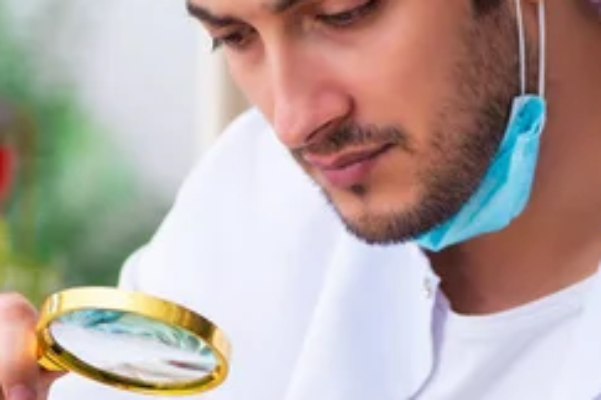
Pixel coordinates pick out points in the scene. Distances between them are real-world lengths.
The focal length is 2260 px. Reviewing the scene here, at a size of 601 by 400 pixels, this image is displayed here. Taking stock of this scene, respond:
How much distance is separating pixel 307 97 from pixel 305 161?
0.06m

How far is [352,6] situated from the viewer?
1431 millimetres

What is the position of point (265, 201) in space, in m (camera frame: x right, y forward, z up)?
(-0.03, 1.74, 0.00)

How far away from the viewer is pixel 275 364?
168cm

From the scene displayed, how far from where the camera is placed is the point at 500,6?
1.55m

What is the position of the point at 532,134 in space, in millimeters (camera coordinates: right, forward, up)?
(162, 1565, 46)

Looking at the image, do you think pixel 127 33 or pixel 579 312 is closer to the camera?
pixel 579 312

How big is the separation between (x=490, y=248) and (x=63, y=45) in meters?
4.90

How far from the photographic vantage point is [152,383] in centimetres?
124

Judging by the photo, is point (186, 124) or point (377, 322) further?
point (186, 124)

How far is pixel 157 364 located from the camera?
1214 millimetres

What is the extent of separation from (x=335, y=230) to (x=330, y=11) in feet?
1.03

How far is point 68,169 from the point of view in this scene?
676 cm

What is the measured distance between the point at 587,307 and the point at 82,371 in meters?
0.40

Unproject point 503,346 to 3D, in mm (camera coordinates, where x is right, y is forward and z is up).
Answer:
(143, 1592, -104)

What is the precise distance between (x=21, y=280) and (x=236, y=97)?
4.00 metres

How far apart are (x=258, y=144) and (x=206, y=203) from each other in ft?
0.21

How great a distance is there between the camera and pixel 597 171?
5.34 ft

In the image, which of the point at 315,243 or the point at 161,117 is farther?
the point at 161,117

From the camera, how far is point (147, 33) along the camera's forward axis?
6578 mm

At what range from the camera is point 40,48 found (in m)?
6.46
